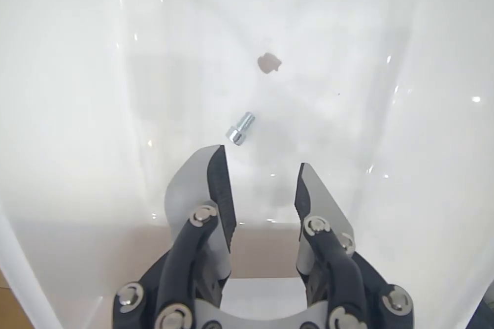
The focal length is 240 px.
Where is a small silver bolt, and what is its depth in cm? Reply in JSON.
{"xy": [240, 129], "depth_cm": 16.0}
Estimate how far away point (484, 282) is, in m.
0.259
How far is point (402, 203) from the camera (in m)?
0.204
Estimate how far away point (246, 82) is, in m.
0.148
